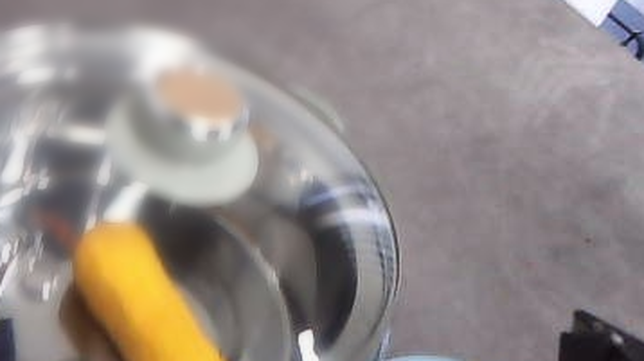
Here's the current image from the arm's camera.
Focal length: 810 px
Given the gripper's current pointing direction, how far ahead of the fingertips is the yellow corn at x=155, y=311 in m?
0.241 m
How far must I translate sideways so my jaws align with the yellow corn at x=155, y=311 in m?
left 0.068 m
